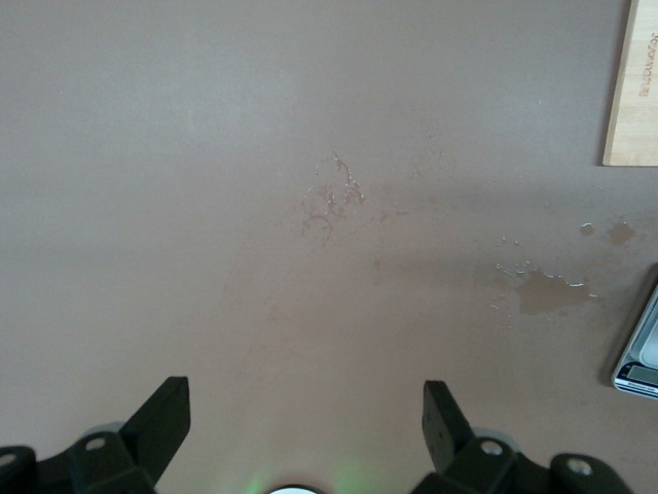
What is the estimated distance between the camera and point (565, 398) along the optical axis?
0.620 metres

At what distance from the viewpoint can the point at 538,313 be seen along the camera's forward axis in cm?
58.4

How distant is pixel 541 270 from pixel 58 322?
738 millimetres

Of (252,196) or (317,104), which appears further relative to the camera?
(252,196)

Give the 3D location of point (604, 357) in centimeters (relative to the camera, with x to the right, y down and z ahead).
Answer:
(41.2, 16.1, 59.8)

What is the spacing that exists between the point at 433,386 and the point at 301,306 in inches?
17.94

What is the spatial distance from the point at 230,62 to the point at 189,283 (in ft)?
1.034

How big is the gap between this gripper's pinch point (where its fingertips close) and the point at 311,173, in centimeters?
41.8

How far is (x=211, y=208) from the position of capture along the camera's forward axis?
56.4 cm

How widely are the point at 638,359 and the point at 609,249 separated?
161 millimetres

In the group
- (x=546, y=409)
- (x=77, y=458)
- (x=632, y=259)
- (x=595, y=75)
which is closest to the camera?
(x=77, y=458)

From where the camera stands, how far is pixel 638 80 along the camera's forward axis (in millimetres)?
490

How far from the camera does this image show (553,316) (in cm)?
58.4

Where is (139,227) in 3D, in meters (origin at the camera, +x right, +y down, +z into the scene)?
(-0.280, -0.034, 0.576)

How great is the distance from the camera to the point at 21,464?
0.311ft

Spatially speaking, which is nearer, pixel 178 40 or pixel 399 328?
pixel 178 40

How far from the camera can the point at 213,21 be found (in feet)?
1.644

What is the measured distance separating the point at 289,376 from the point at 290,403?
5.1cm

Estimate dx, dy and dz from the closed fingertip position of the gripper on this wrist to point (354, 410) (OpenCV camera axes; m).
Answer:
(0.046, 0.193, 0.476)

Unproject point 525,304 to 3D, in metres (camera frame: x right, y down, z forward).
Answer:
(0.284, 0.077, 0.581)

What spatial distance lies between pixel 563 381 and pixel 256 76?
24.95 inches

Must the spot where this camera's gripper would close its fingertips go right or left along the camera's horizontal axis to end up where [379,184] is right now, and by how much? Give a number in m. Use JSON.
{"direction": "right", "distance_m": 0.076}

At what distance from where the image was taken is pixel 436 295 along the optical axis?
0.584 meters

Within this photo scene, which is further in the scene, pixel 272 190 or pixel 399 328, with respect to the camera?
pixel 399 328

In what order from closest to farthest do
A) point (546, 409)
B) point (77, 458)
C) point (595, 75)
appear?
1. point (77, 458)
2. point (595, 75)
3. point (546, 409)

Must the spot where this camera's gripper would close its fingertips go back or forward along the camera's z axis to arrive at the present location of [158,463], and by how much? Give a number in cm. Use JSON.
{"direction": "back", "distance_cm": 4.2}

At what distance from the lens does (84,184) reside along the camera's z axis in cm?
56.2
